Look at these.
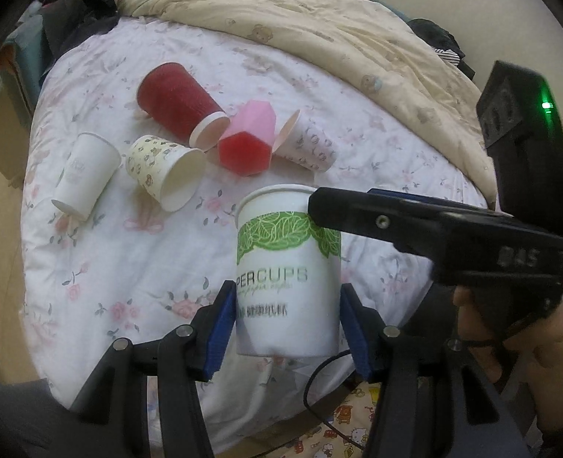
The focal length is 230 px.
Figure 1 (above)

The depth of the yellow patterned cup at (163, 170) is 17.8 centimetres.
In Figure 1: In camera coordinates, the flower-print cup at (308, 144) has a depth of 25.8 centimetres.
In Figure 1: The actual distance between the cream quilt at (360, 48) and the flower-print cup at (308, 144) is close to 48.2 centimetres.
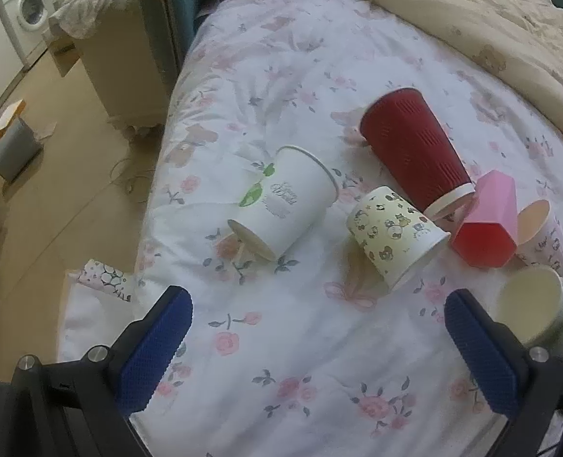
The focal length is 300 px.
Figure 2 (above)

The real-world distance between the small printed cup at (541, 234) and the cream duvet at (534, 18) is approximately 81.1 centimetres.
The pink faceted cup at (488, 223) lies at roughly 21.6 centimetres from the camera.
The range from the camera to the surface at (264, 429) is 18.7 centimetres.
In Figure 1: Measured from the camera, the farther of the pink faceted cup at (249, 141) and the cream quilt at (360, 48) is the cream quilt.
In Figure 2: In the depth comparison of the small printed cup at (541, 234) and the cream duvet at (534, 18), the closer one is the small printed cup.
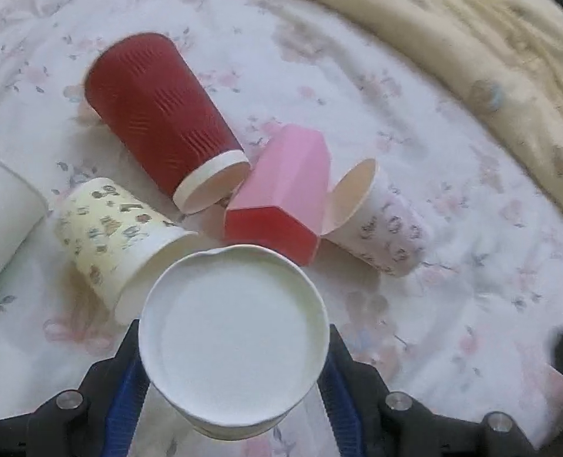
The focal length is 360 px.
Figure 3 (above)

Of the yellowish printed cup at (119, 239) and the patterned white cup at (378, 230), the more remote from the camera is the patterned white cup.
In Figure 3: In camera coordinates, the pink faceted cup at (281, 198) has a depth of 21.3 centimetres.
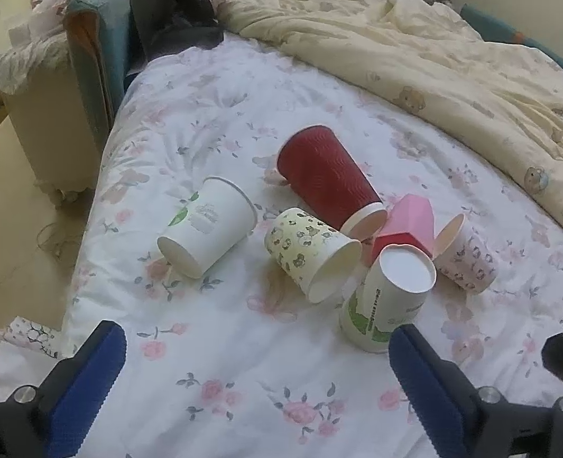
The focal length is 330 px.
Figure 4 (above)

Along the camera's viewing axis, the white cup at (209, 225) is 28.1 centimetres out.
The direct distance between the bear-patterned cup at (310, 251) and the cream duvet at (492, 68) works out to 91.2 centimetres.
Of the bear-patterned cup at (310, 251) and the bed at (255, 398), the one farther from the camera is the bear-patterned cup.
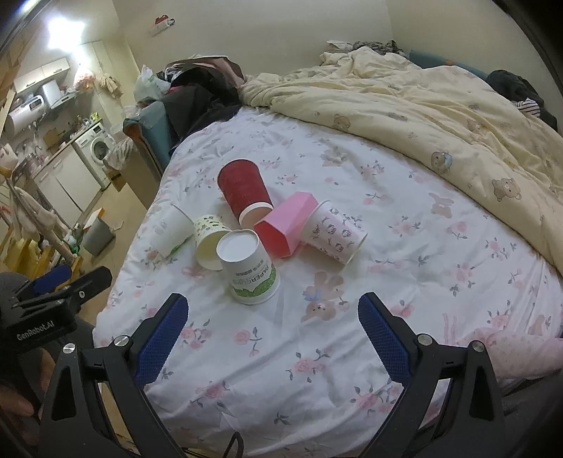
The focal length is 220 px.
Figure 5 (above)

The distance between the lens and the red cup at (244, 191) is 34.6 centimetres.
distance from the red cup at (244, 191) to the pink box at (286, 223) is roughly 10.4 centimetres
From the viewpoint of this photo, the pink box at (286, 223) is 28.6 centimetres away.
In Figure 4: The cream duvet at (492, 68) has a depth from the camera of 73.1 centimetres.
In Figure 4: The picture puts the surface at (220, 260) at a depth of 31.9 centimetres.
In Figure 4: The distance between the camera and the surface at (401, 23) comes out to 95.5 centimetres.
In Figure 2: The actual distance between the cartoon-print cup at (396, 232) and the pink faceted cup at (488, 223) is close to 9.3 centimetres.
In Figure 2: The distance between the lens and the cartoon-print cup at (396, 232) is 21.4 centimetres.
